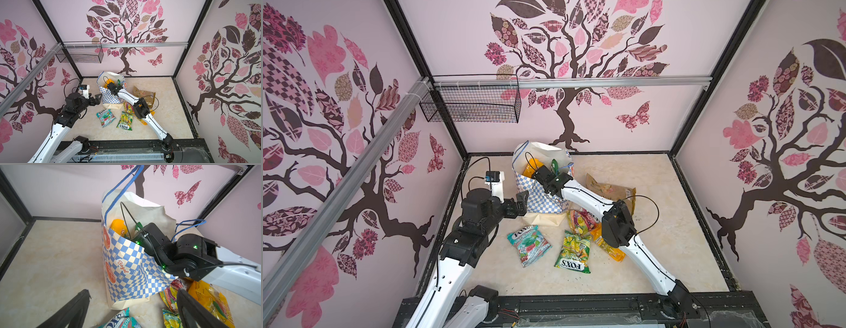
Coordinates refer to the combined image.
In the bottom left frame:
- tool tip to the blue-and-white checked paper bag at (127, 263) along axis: 0.05 m
